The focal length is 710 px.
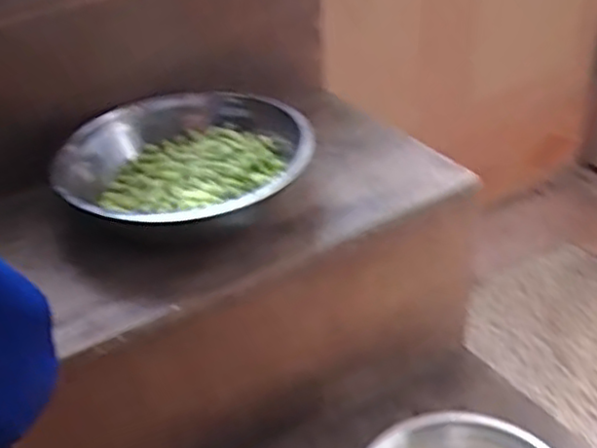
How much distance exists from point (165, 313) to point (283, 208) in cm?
17.1

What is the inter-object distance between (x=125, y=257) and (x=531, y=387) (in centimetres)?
76.5

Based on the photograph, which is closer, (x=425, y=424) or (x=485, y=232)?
(x=425, y=424)

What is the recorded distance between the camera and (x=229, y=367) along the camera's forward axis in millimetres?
662

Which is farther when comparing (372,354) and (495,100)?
(495,100)

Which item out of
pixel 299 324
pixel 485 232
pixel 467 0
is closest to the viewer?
pixel 299 324

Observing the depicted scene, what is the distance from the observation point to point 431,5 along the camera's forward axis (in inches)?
47.72

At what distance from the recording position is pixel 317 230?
67.3cm

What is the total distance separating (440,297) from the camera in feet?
2.53

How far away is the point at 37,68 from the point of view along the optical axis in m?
0.73

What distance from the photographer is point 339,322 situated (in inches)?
28.08

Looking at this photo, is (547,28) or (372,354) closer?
(372,354)

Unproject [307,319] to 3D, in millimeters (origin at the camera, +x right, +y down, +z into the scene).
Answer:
(8, 93, 687)

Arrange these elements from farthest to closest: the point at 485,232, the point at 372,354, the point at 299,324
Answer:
1. the point at 485,232
2. the point at 372,354
3. the point at 299,324

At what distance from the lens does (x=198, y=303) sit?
60.1cm

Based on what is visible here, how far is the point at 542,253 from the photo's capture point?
138.8cm

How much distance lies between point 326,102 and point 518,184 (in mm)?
754

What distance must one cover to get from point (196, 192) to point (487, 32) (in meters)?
0.80

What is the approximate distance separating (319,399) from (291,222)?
0.20 meters

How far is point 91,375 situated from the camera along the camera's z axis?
56.4 centimetres

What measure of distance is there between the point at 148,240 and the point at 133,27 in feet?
0.80

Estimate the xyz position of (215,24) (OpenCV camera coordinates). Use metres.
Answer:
(-0.093, -0.225, 0.797)

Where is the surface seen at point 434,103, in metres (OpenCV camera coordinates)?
(0.245, -0.217, 1.294)
